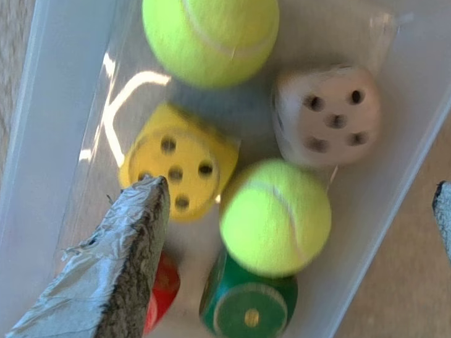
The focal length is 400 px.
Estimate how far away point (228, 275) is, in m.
0.24
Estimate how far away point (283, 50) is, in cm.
23.5
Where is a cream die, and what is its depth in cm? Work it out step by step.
Location: (327, 115)
Opposite edges: (274, 121), (381, 111)
Apparent span = √((381 − 274)² + (121 − 111)²) = 107 px
Real span ≈ 5.9 cm
Depth = focal length × real span ÷ apparent span = 400 × 5.9 ÷ 107 = 22.1 cm
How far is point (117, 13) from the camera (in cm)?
22.2
